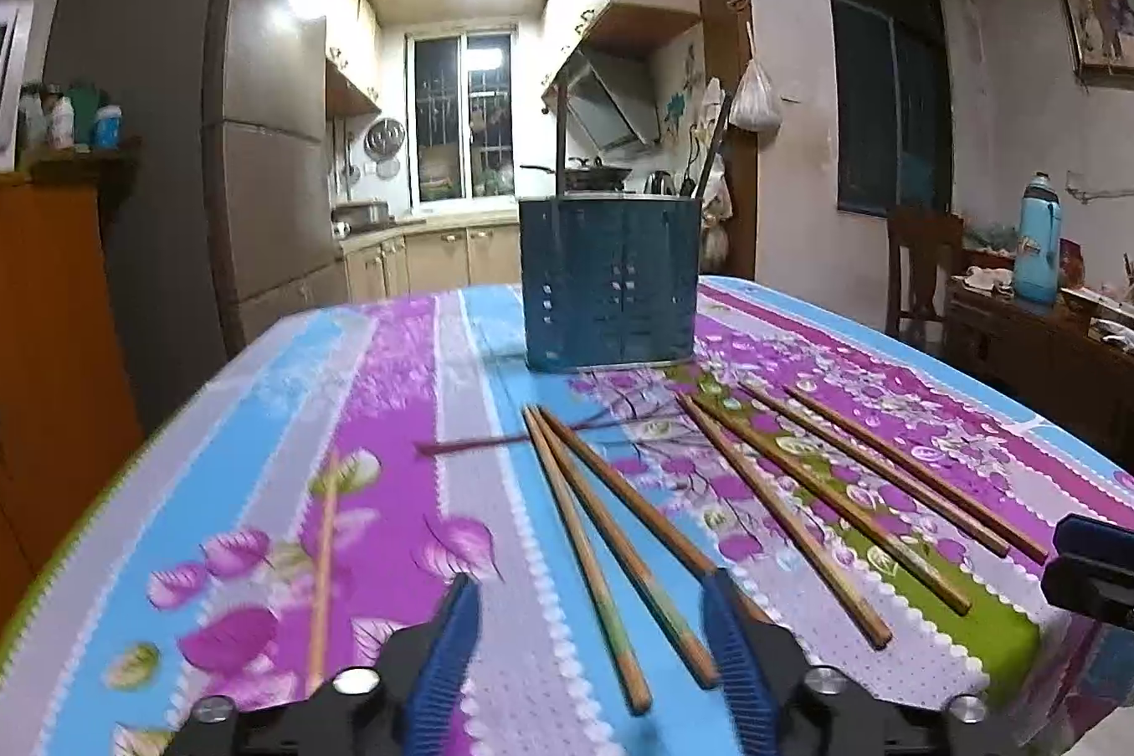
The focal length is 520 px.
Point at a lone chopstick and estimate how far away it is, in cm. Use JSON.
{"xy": [325, 545], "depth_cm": 22.0}
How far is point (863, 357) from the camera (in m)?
0.47
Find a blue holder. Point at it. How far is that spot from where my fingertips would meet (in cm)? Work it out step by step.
Where the fingertips would meet: at (587, 579), depth ≈ 13.1 cm
Blue holder: at (612, 285), depth ≈ 38.9 cm
Ahead = object depth - fingertip depth = 38.9 - 13.1 = 25.8 cm
Right of the fingertips ≈ 1.9 cm
Down from the fingertips ≈ -15.9 cm
Distance = sqrt(ahead^2 + right^2 + down^2) = sqrt(25.8^2 + 1.9^2 + (-15.9)^2) = 30.4 cm
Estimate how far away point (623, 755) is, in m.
0.13
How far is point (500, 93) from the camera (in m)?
3.06
